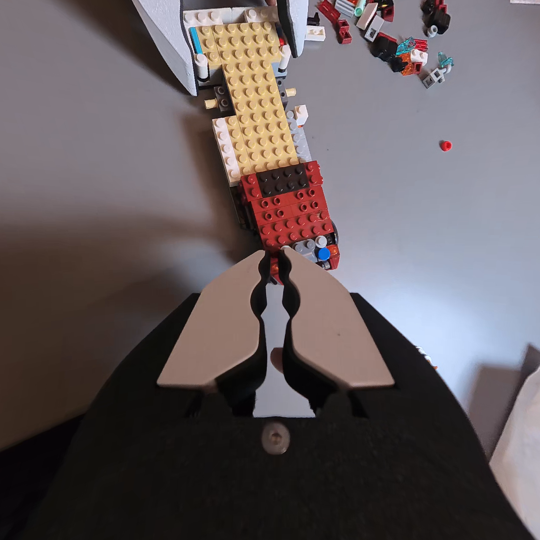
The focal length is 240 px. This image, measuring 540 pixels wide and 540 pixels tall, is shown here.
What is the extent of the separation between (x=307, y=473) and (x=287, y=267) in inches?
3.21

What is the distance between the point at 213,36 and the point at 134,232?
0.440ft

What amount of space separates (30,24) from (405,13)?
0.894 ft

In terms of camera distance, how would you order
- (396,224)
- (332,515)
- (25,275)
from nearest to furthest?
(332,515) → (25,275) → (396,224)

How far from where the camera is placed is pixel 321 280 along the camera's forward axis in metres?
0.10

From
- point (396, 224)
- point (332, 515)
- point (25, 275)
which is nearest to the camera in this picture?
point (332, 515)

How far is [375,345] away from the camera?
0.07 meters

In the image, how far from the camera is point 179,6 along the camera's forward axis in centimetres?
13.0

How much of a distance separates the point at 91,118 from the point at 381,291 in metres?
0.24

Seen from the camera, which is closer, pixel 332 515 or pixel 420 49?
pixel 332 515

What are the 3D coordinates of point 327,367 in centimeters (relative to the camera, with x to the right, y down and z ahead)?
(1.7, 2.8, 6.7)

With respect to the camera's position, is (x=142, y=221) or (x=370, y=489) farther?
(x=142, y=221)

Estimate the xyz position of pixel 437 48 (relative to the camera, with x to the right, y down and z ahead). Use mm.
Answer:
(146, -192, 204)

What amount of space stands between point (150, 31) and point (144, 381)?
18.1cm

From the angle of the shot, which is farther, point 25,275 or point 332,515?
point 25,275

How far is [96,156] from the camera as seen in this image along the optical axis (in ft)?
0.51

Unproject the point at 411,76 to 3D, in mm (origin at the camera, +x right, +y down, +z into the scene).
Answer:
(120, -164, 199)

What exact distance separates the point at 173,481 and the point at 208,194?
0.16m

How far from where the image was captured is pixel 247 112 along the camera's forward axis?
0.510ft

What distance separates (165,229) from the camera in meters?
0.16

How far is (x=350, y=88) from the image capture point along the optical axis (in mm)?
189

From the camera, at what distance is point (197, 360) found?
7.0 centimetres

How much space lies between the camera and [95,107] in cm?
15.7
